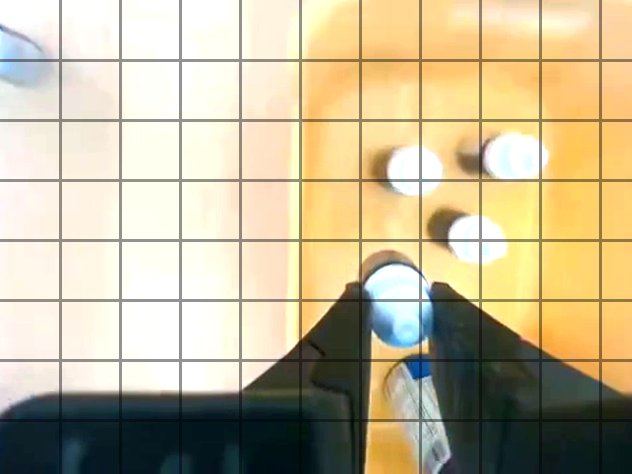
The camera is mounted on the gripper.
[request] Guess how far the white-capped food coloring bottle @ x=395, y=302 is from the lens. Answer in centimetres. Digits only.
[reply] 9.4
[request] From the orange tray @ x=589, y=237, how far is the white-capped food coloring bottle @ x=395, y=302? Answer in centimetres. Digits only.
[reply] 14.4
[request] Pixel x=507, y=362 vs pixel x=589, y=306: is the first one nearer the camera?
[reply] Yes.
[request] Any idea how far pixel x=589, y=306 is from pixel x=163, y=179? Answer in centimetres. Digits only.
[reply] 19.9
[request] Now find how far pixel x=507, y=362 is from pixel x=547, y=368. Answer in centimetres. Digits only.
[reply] 0.6
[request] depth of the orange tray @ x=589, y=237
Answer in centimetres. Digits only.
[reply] 18.7
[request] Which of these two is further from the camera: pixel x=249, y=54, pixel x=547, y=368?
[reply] pixel x=249, y=54
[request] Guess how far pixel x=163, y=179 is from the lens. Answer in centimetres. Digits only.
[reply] 18.5
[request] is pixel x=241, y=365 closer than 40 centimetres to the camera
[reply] Yes.
